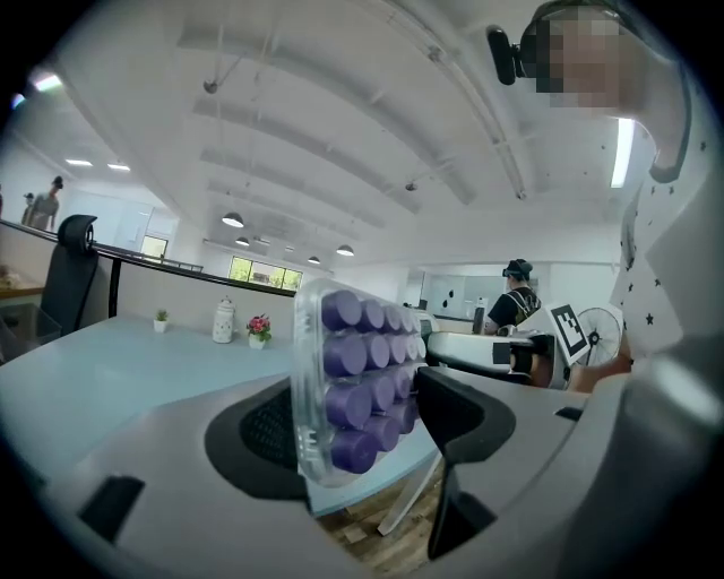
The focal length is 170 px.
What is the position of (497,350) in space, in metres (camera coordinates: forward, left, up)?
(0.115, -0.112, -0.053)

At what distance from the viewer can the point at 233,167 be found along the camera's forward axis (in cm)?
284.8

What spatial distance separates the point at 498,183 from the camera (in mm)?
2422

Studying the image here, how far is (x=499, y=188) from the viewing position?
2.52 meters

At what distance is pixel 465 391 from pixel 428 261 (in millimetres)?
4241

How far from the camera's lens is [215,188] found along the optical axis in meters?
3.37

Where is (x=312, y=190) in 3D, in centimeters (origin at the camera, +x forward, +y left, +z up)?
(399.5, 126.7, 247.2)

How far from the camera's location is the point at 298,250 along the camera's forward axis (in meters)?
6.30

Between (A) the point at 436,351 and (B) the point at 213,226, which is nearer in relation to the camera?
(A) the point at 436,351

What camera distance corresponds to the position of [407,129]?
6.609 feet

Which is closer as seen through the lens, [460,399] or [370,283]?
[460,399]

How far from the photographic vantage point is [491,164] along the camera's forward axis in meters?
2.10

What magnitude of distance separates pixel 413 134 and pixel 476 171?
4.397 ft

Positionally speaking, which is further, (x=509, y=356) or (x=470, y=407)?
(x=509, y=356)

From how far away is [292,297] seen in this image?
2.863 feet

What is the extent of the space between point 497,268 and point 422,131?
11.924 feet

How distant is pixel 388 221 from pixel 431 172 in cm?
235.5

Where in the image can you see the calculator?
(355, 380)
